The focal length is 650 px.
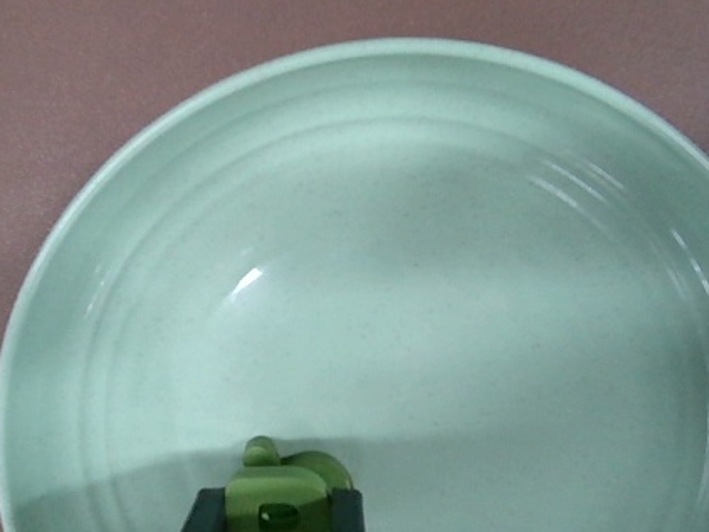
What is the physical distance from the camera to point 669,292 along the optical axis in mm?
170

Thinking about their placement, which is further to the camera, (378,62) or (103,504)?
(103,504)

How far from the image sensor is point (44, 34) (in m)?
0.170

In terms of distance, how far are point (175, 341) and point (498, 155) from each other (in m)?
0.097

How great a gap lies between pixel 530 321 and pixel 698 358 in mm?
43

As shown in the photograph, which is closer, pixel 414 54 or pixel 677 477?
pixel 414 54

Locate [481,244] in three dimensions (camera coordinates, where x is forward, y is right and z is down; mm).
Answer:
(173, 33, -5)

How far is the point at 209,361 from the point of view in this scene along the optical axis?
17.4 centimetres

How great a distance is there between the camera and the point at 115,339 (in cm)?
16.9

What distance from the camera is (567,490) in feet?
0.590

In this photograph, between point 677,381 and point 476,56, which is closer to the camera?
point 476,56

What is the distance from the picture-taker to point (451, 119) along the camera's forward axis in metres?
0.164

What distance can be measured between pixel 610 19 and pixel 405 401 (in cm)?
11.2

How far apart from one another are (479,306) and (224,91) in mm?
85

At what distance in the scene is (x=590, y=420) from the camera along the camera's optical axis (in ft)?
0.583

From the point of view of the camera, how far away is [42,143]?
17.2cm

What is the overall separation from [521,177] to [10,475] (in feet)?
0.487

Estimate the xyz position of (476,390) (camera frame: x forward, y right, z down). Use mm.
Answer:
(177, 33, 34)

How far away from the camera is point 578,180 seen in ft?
0.549

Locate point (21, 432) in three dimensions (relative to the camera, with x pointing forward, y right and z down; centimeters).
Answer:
(15.6, -8.4, 4.2)

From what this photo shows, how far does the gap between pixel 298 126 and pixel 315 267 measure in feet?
0.120
